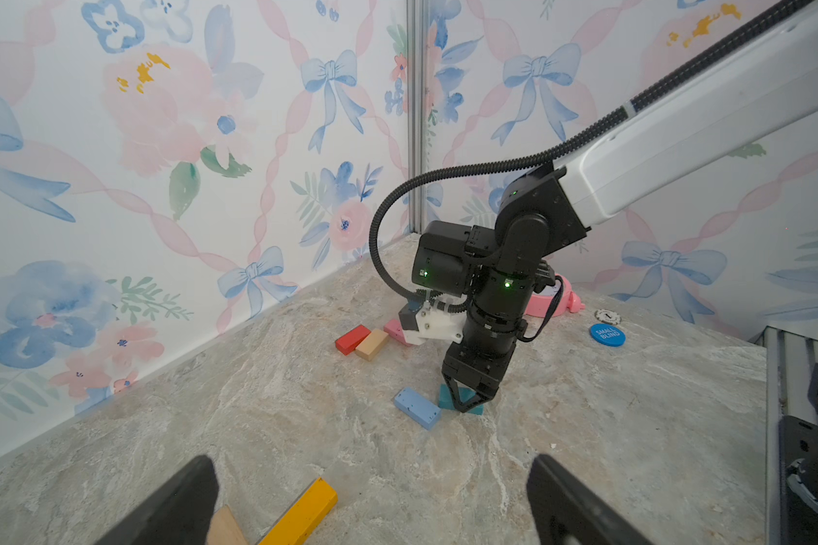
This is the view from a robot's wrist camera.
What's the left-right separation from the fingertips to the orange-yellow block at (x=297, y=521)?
8.0 cm left
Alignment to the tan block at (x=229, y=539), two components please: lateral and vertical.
14.8 cm left and 28.1 cm down
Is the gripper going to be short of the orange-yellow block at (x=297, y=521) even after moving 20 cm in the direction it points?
No
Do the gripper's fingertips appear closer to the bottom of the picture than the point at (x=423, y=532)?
No
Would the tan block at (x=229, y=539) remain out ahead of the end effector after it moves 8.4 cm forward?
Yes
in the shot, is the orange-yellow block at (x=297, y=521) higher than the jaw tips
No
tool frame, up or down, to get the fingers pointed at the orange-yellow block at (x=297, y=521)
Down
